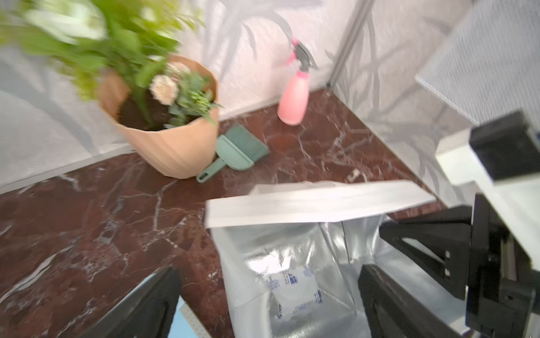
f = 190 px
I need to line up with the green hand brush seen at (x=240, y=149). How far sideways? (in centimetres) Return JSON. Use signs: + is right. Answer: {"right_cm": -7.6}
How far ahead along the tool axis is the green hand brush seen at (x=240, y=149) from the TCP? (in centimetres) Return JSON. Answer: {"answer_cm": 41.9}
